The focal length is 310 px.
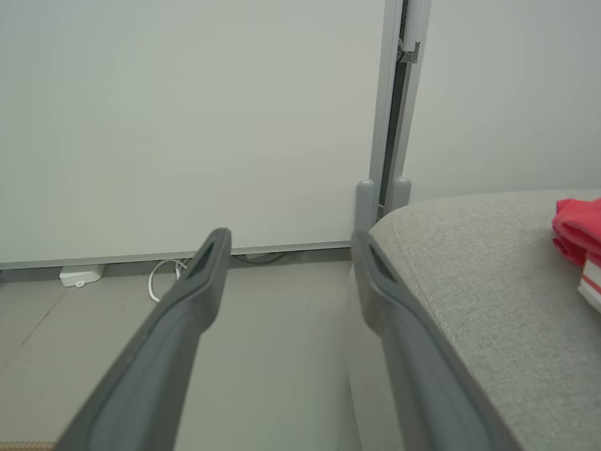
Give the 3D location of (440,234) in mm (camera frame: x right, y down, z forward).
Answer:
(139, 9, 307)

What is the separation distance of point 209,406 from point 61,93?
0.605 meters

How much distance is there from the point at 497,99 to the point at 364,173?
28.5 centimetres

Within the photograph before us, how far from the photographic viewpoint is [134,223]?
0.680 metres

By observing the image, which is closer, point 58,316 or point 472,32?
point 472,32

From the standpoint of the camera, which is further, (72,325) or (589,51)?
(72,325)

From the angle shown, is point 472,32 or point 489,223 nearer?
point 489,223

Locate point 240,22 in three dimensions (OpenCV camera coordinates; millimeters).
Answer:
(-99, -331, 489)

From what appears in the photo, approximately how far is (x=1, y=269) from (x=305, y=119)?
90.7 cm

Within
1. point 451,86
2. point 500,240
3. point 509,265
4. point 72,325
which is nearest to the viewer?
point 509,265

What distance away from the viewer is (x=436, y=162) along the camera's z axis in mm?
651

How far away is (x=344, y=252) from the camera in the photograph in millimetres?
840

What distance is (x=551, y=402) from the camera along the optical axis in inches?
6.46

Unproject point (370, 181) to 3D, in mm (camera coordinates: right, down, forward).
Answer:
(149, -94, 661)

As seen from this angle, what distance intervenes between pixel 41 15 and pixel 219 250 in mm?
637

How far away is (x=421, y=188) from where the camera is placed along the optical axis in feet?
2.247

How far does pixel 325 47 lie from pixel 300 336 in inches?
21.17

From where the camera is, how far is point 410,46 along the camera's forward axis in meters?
0.528

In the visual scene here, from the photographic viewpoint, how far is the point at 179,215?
0.676m

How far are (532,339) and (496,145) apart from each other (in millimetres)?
562

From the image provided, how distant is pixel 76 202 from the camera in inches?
25.11

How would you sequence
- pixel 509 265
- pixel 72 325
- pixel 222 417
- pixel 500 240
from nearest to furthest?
pixel 509 265 → pixel 500 240 → pixel 222 417 → pixel 72 325

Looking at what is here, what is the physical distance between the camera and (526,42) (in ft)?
1.726
